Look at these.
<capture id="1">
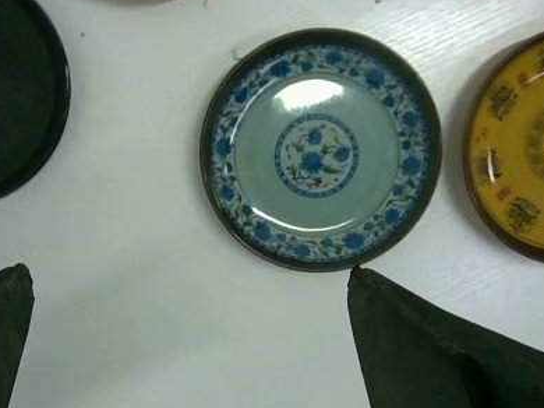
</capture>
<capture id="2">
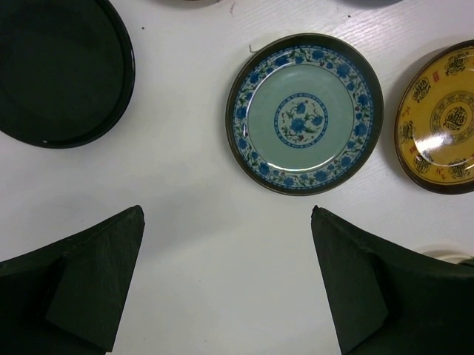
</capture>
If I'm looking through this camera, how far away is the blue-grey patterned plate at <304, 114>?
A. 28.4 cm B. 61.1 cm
A
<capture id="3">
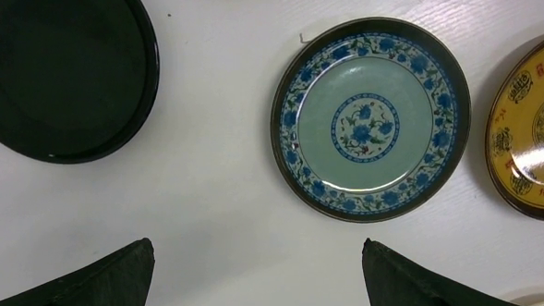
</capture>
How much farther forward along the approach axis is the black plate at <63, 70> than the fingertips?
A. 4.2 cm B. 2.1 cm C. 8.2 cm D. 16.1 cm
D
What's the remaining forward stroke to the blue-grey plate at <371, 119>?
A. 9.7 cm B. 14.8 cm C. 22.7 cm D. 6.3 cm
B
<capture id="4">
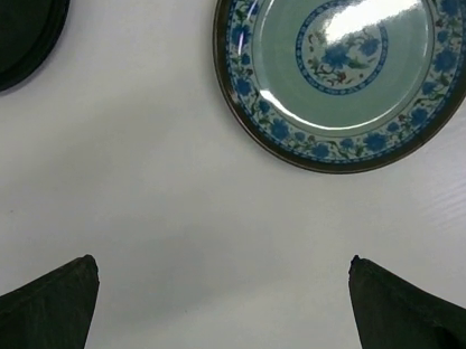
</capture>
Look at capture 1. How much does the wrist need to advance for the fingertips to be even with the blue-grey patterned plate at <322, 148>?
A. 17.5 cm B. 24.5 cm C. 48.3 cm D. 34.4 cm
A
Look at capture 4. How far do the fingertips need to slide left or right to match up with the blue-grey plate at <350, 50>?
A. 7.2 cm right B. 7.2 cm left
A
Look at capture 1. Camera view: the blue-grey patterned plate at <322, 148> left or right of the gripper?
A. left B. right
B
